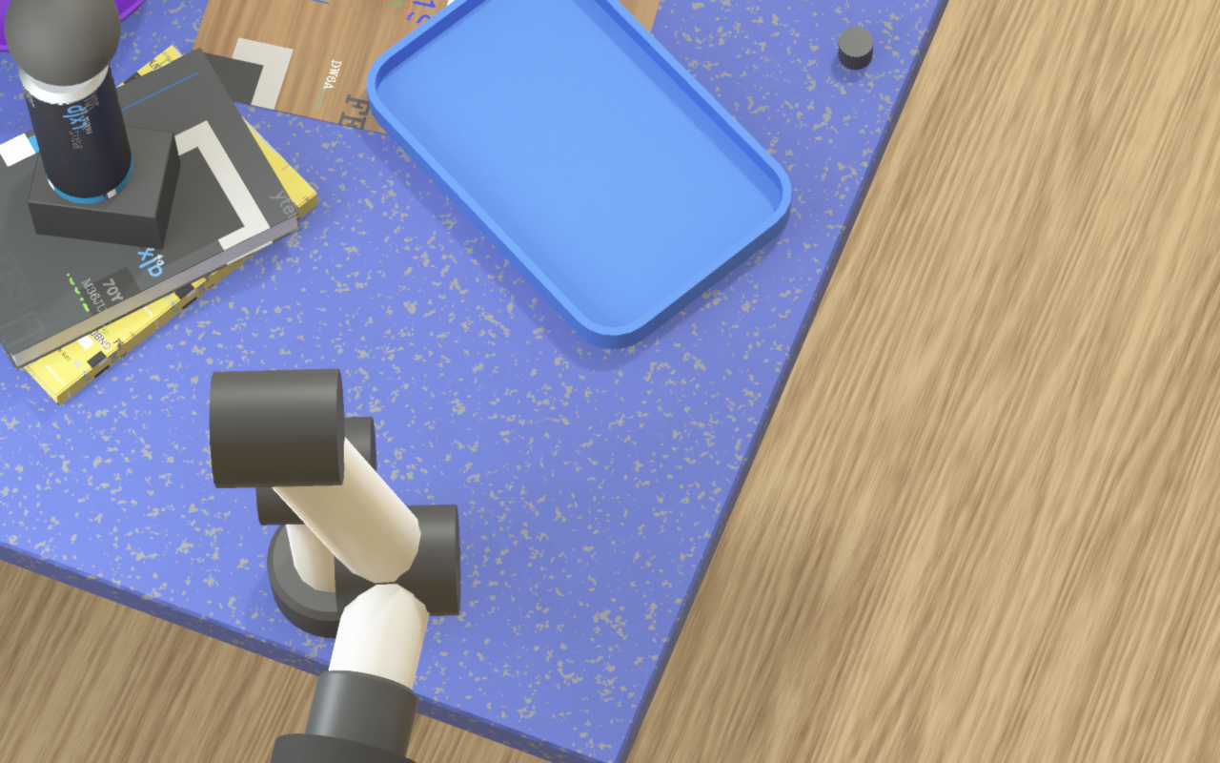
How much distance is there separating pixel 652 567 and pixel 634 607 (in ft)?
0.09

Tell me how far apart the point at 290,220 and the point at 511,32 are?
19.9 cm

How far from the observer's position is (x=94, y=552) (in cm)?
294.5

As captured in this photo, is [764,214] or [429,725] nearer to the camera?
[764,214]

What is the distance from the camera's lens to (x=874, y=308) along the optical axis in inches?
153.37

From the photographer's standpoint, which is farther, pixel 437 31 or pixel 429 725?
pixel 429 725

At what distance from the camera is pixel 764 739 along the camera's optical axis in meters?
3.74

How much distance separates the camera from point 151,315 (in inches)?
117.92

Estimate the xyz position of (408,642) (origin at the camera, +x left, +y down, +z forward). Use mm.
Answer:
(108, 140, 2632)

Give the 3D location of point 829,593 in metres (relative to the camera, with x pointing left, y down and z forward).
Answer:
(-0.170, 0.164, 3.791)

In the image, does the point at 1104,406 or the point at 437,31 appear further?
the point at 1104,406

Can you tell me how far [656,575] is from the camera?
9.612ft

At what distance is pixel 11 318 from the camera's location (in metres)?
2.97

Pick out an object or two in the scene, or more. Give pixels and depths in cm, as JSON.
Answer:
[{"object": "book", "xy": [201, 230], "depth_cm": 299.6}, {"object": "ball", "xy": [62, 38], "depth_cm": 278.4}]

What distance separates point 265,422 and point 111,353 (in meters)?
0.50

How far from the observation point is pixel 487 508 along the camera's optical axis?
116.19 inches

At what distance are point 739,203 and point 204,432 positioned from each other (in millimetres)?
360

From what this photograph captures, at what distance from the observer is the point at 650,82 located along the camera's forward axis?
3.07 meters
